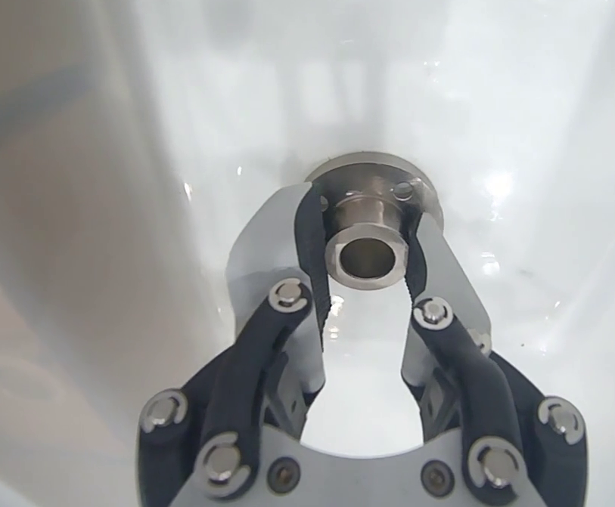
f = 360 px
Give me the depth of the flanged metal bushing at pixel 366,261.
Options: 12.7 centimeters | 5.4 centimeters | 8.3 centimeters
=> 12.7 centimeters
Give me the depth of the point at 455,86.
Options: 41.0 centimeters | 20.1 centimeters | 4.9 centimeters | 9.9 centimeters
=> 9.9 centimeters
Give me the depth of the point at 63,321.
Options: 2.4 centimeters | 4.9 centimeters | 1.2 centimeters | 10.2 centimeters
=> 10.2 centimeters
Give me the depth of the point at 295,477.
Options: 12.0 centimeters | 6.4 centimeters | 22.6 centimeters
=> 6.4 centimeters
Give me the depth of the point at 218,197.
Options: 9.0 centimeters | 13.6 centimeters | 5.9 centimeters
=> 13.6 centimeters
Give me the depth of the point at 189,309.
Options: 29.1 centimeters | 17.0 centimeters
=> 17.0 centimeters
